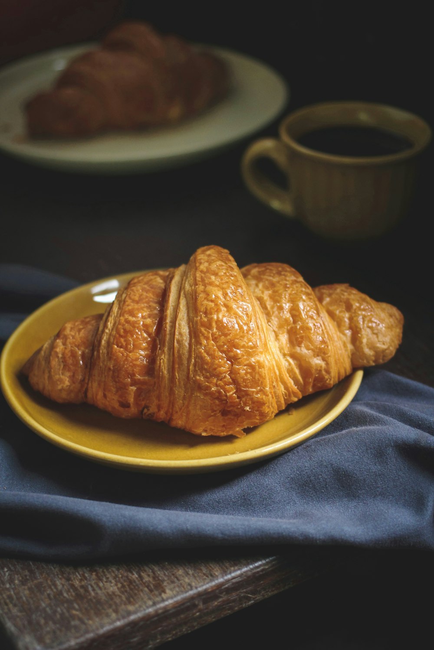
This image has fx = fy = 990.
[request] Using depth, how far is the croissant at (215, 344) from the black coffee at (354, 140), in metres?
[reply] 0.194
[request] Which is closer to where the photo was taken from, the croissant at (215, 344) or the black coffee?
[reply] croissant
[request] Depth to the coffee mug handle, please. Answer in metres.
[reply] 0.596
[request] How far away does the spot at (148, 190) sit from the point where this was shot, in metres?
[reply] 0.643
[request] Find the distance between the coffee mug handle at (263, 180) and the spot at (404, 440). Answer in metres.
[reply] 0.225
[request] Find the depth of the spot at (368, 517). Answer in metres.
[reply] 0.407
